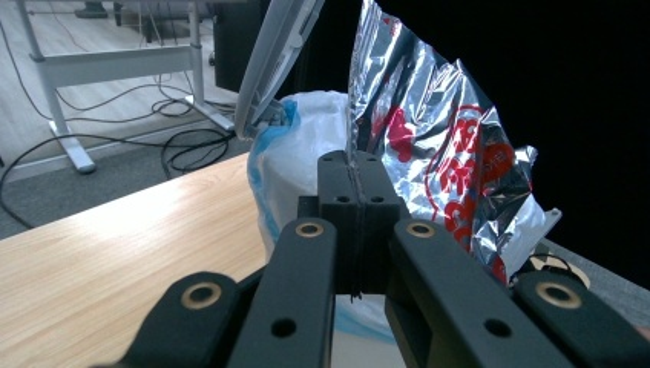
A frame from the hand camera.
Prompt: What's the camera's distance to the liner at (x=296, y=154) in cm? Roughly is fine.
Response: 24cm from the camera.

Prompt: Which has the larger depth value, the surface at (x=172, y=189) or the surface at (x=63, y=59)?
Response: I think the surface at (x=63, y=59).

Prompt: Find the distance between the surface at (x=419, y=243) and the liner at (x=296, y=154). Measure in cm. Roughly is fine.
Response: Somewhere around 18cm.

